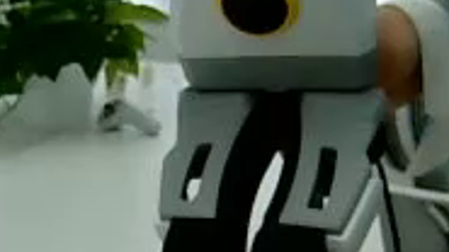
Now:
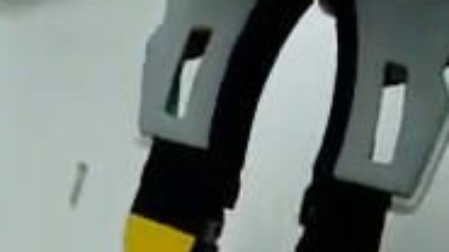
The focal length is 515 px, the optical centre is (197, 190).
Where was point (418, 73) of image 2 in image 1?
moved
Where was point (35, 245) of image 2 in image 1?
out of view
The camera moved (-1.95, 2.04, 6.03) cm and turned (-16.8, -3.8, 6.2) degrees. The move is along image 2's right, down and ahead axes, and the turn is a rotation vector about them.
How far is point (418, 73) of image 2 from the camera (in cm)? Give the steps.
In image 1: it moved, so can't triangulate
Estimated depth: about 12.1 cm
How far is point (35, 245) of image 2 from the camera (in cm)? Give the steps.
In image 1: out of view, so can't triangulate
Estimated depth: about 26.2 cm
